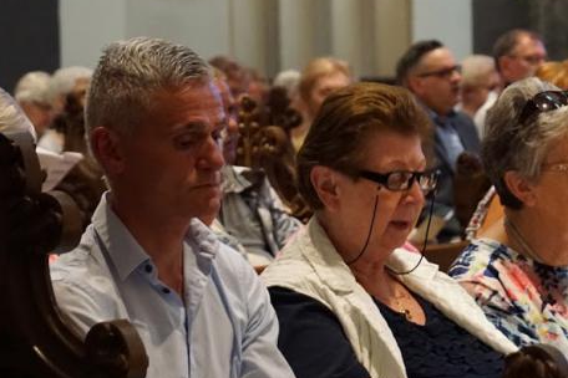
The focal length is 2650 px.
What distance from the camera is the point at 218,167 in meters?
5.04

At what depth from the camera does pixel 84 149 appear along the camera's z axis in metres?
10.4

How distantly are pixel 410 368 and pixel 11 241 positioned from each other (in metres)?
1.67

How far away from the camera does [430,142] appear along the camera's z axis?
6.00 m

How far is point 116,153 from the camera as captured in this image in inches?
198

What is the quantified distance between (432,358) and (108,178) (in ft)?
3.16

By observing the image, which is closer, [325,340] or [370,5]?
[325,340]

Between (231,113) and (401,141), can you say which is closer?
(401,141)

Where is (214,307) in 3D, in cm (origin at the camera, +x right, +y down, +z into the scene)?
(-13, 23, 505)

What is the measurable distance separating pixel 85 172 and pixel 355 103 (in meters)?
3.13

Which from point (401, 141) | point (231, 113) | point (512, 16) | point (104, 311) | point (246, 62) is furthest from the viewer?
point (246, 62)

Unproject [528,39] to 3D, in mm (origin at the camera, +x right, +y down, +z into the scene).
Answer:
(1472, -903, 15889)

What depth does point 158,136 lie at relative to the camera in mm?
5004

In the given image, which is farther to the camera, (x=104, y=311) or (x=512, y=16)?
(x=512, y=16)

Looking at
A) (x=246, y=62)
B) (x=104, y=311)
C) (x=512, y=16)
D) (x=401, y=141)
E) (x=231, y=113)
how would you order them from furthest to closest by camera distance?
(x=246, y=62) → (x=512, y=16) → (x=231, y=113) → (x=401, y=141) → (x=104, y=311)

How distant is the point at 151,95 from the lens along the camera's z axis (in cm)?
502

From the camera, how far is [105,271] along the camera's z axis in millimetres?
4877

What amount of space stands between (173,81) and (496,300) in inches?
57.8

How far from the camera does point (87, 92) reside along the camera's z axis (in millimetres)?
5194

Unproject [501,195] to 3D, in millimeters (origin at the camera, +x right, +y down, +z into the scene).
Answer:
(536, 17, 6526)

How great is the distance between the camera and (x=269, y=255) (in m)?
9.80

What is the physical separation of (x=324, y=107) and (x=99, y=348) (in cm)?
192

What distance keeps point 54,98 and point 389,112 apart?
36.9 feet
